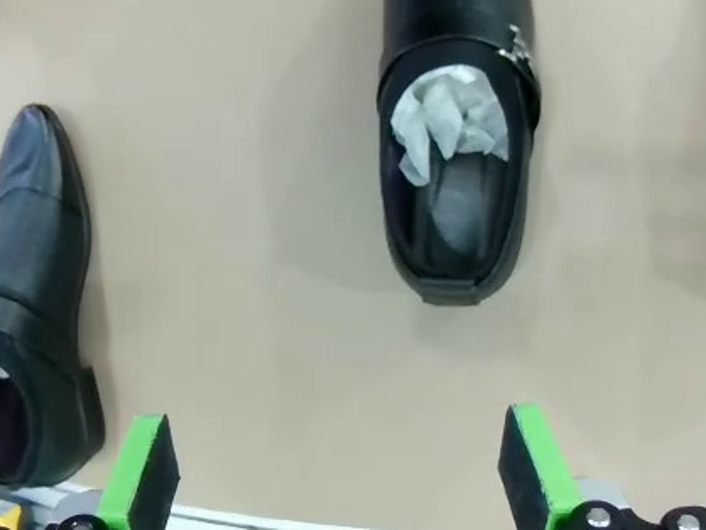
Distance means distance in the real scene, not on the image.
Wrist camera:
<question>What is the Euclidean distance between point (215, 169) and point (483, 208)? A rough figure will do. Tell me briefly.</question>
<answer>About 0.19 m, straight-line.</answer>
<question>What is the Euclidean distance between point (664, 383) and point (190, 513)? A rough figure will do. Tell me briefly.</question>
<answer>About 0.47 m, straight-line.</answer>
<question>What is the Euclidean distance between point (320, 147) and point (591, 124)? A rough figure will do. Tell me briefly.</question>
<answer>About 0.17 m, straight-line.</answer>
